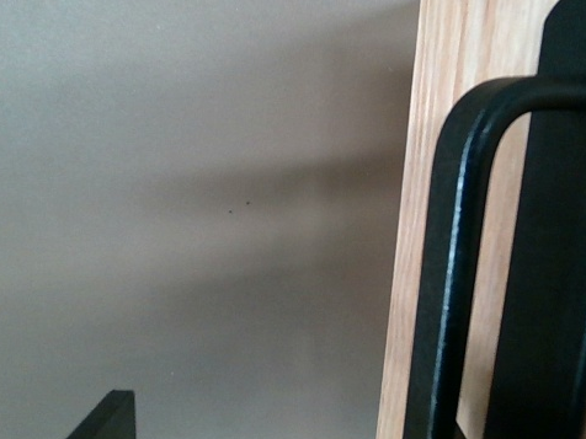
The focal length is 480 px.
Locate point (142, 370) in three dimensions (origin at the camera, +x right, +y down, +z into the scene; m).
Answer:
(-0.115, 0.116, 0.366)

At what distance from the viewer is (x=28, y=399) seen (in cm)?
35.2

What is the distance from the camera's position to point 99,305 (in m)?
0.34

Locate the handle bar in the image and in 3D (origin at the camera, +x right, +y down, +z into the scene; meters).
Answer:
(451, 290), at (0.032, 0.014, 0.095)

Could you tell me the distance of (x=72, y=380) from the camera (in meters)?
0.35

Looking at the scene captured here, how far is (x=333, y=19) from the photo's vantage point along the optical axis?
1.068ft

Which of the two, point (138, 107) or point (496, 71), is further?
point (138, 107)

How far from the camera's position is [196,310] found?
1.186 feet

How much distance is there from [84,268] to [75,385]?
9.3 centimetres

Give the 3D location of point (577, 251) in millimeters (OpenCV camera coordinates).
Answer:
(68, 8, 112)

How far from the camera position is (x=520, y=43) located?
131mm

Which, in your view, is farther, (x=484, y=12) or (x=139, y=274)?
(x=139, y=274)

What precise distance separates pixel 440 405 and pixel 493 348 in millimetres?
48

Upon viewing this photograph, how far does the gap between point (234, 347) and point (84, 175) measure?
0.17 m

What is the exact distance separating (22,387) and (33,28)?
0.25 meters

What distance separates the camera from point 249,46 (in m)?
0.32

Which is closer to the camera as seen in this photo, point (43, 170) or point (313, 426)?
point (43, 170)

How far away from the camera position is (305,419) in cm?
41.2
